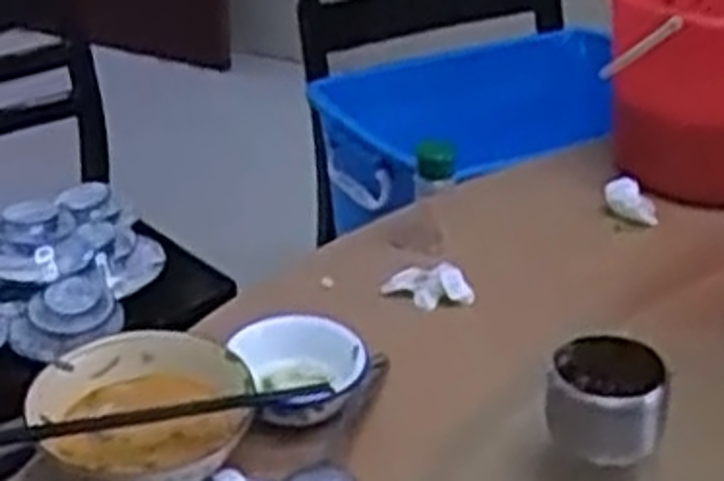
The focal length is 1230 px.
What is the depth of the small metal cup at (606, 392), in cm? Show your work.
Edges: (606, 333), (606, 466)
Actual span ≈ 9.4 cm
Span in pixels = 466 - 333 = 133 px
Distance = focal length × actual span / span in pixels = 1230 × 9.4 / 133 = 86.9 cm
